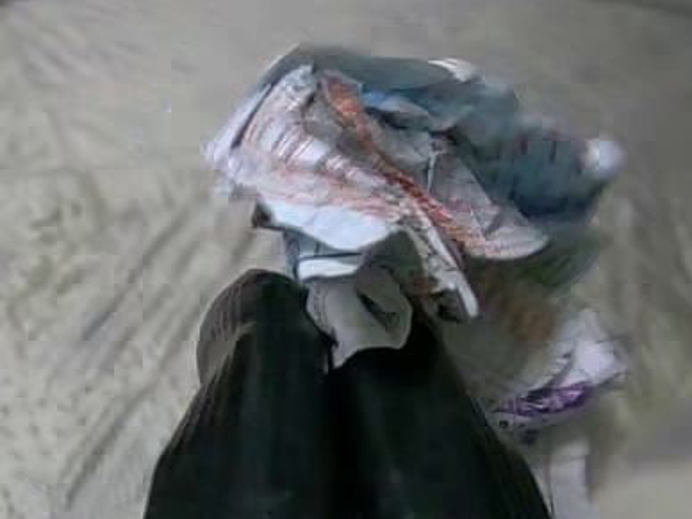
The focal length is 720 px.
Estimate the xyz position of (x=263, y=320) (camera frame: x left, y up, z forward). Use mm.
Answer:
(9, -6, 73)

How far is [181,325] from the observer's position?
0.584m

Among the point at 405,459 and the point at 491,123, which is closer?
the point at 405,459

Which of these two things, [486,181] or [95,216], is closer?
[486,181]

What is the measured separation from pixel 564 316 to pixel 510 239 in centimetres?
2.9

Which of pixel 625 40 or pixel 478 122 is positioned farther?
pixel 625 40

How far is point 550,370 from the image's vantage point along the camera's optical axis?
0.113 metres

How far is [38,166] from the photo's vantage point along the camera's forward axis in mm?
714

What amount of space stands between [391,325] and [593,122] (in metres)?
0.894

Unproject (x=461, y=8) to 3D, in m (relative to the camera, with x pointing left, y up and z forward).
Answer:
(-0.168, 0.374, 1.103)

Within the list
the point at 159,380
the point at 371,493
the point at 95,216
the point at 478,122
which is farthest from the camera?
the point at 95,216

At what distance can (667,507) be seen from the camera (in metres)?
0.379

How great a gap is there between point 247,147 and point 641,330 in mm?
632

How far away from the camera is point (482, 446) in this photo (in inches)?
2.62

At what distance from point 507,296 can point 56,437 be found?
1.507 feet

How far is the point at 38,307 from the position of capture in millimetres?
576

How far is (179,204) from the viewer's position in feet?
2.283

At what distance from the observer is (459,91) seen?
94 millimetres

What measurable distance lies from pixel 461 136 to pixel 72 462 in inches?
18.14

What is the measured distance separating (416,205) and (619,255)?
68.6cm

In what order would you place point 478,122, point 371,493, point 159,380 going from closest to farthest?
point 371,493 → point 478,122 → point 159,380

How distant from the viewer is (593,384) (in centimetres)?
11.8

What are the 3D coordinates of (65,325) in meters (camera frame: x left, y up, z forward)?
(0.228, -0.054, 0.567)
